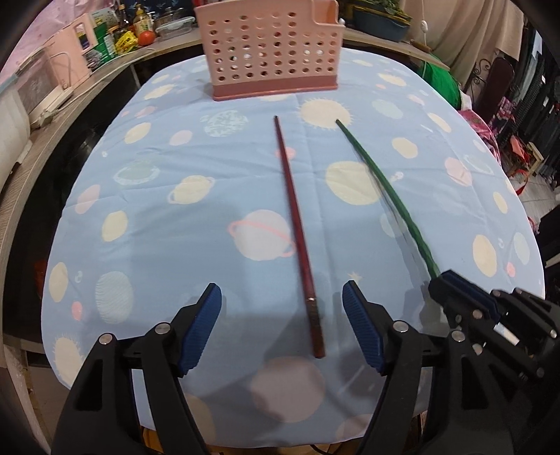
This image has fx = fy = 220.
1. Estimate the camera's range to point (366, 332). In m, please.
0.079 m.
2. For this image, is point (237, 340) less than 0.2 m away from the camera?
Yes.
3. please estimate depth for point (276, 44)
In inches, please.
7.8 in.
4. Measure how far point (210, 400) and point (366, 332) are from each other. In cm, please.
11.1 cm.
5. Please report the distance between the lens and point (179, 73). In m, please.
0.341 m.
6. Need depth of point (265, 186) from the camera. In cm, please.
18.1 cm.
